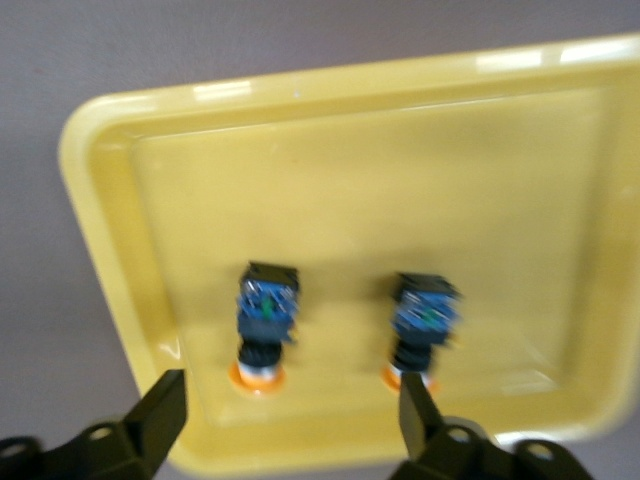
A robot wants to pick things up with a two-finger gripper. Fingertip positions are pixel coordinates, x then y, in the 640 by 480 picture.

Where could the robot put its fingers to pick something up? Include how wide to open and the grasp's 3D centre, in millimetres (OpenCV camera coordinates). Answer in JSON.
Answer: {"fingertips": [[223, 317], [308, 329]], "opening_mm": 56, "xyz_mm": [-37, 54, 255]}

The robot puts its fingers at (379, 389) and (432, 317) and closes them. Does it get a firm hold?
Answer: No

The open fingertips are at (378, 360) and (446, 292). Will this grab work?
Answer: No

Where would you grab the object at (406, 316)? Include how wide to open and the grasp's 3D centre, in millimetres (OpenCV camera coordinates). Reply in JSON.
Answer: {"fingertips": [[359, 322], [462, 325]], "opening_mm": 71, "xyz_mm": [60, 56, 260]}

